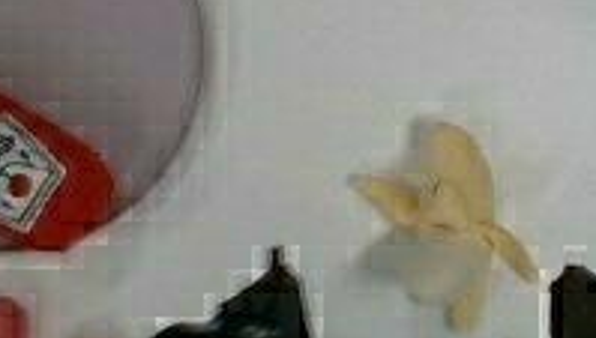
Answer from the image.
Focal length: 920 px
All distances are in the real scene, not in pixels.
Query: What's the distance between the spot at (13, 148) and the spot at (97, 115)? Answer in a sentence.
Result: The segment joining the spot at (13, 148) and the spot at (97, 115) has a length of 0.068 meters.
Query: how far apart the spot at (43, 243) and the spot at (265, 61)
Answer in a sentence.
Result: The vector from the spot at (43, 243) to the spot at (265, 61) has a length of 0.177 meters.
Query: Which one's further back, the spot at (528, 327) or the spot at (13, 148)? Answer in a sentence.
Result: Of the spot at (528, 327) and the spot at (13, 148), the one sitting further away is the spot at (528, 327).
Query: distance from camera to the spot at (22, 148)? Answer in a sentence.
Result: The range from the camera to the spot at (22, 148) is 0.510 meters.
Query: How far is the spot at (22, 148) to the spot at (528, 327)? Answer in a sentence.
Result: The straight-line distance between the spot at (22, 148) and the spot at (528, 327) is 0.327 meters.
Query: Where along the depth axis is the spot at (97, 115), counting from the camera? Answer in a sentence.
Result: The distance from the camera to the spot at (97, 115) is 0.563 meters.
